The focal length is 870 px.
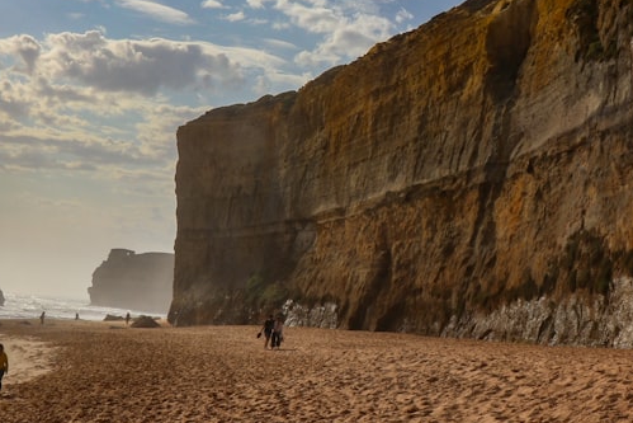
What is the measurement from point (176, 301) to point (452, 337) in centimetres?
3991

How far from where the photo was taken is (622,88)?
27.9 metres

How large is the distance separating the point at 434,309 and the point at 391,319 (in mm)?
4370

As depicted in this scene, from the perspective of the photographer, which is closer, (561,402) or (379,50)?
(561,402)

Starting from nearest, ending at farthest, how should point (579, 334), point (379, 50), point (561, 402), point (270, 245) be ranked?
point (561, 402) → point (579, 334) → point (379, 50) → point (270, 245)

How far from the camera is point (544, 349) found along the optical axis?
23.7 metres

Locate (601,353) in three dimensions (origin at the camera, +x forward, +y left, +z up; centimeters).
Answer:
(2071, -697, -351)

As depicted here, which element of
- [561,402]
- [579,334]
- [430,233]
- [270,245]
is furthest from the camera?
[270,245]

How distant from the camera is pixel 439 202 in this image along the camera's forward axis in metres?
41.3

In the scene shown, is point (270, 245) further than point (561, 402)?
Yes

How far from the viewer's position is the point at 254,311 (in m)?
58.4

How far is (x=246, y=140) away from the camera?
221ft

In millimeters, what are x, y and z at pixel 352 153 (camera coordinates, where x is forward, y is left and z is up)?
(51860, -2152, 3462)

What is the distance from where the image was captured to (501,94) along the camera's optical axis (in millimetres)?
38047

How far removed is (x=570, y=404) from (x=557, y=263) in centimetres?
1925

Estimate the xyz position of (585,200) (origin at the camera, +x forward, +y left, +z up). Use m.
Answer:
(29.28, -9.30, 0.38)

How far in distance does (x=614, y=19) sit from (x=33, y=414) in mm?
21924

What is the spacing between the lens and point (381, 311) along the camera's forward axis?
142 ft

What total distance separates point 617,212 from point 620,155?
2.05 m

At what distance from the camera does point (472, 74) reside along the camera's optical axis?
40.6 meters

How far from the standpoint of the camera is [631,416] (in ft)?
32.3

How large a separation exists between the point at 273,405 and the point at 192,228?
57834 mm
